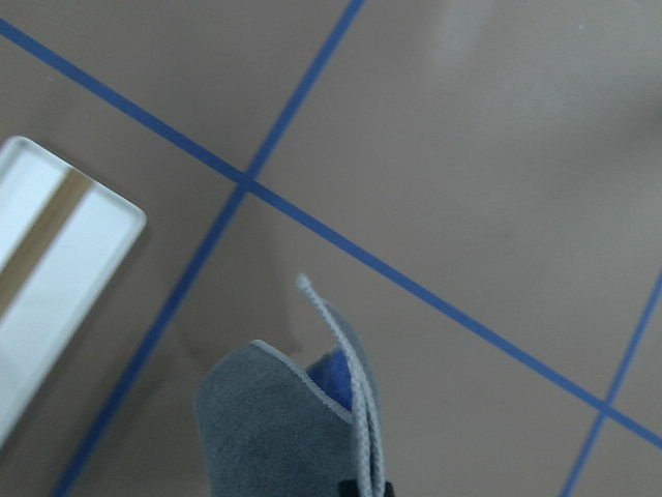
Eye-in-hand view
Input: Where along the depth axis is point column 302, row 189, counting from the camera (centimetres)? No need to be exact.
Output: 40 centimetres
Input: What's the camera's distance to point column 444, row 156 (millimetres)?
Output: 431 millimetres
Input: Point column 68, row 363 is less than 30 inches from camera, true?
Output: Yes
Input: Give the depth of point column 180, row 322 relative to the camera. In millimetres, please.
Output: 378 millimetres
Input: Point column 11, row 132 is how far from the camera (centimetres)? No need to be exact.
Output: 35 centimetres
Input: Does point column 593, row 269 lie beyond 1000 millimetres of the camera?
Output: No
